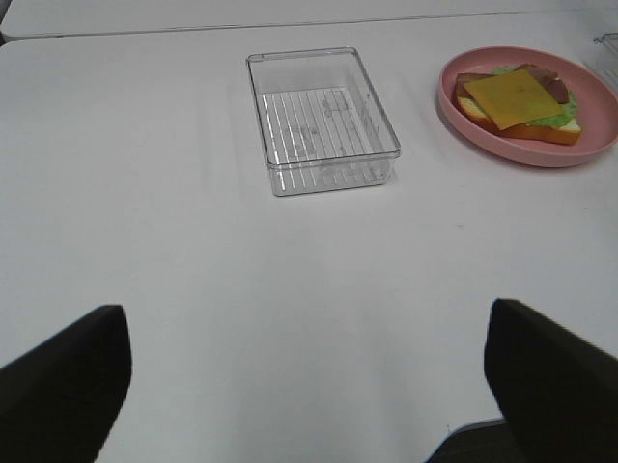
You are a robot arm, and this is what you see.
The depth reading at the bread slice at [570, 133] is 21.0 inches.
